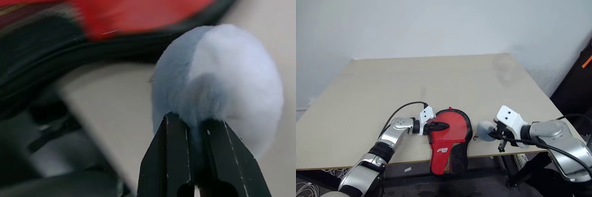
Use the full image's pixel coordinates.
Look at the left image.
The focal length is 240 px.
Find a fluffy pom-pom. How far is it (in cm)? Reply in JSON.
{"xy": [224, 85], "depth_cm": 8.9}
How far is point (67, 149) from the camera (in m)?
0.783
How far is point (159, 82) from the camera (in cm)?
10.2
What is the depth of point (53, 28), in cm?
18.3
